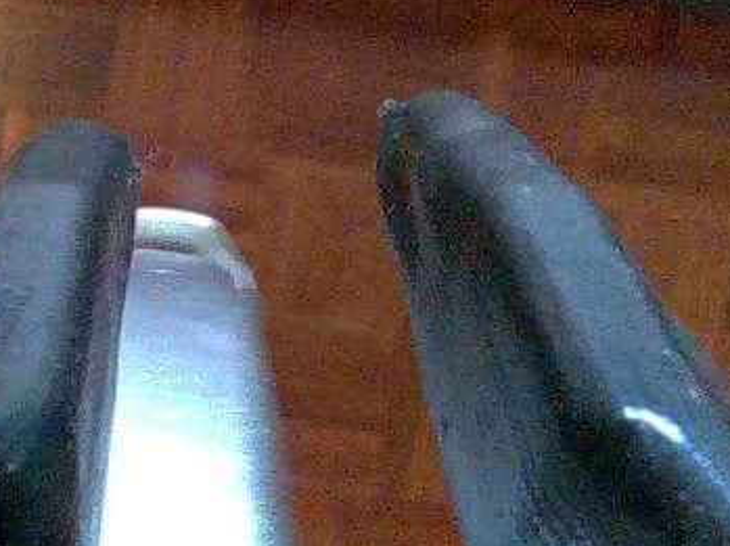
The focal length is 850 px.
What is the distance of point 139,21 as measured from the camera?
61.8 cm

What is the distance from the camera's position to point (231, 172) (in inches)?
25.89

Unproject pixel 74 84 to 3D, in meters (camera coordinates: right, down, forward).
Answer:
(-0.226, -0.146, 0.617)

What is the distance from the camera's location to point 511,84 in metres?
0.69

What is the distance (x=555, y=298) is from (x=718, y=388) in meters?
0.01

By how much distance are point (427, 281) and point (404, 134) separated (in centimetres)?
1.7

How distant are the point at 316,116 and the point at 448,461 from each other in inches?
23.66

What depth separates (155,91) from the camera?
24.87 inches

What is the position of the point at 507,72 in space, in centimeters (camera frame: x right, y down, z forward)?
(11.2, -16.3, 68.9)

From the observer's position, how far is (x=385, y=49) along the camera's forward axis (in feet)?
2.18

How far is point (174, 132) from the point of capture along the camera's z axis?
0.64 m

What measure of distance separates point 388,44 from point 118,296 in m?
0.62

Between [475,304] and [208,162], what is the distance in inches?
23.71

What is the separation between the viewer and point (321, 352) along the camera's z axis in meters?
0.70

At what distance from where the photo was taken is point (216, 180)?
657mm

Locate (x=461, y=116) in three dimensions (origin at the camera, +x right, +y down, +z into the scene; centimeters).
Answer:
(0.9, -1.6, 8.5)

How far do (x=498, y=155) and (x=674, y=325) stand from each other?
21 millimetres

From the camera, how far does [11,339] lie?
5.7 centimetres
